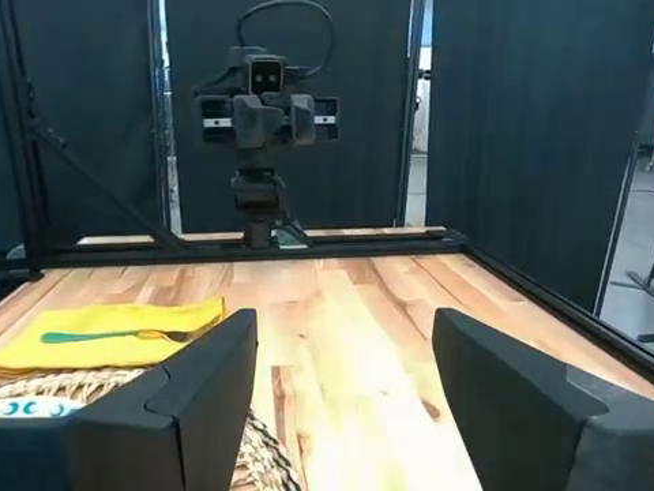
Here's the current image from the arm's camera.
- Estimate how far pixel <390, 130> lies from pixel <331, 419> in the physical scene. Tell me briefly.
- 1.33 meters or so.
- Please verify whether the lens is less than 1 meter from pixel <628, 150>. Write 1 for yes and 0 for no.
- 0
- please estimate depth for pixel <115, 57>
Tell me briefly.
- 1.34 meters, roughly.
- Work out whether pixel <0, 203> or pixel <243, 405> is the more distant one. Tell me briefly.
- Looks like pixel <0, 203>.
- Which has the larger depth value, pixel <331, 419> or pixel <206, 165>? Tell me briefly.
- The more distant is pixel <206, 165>.
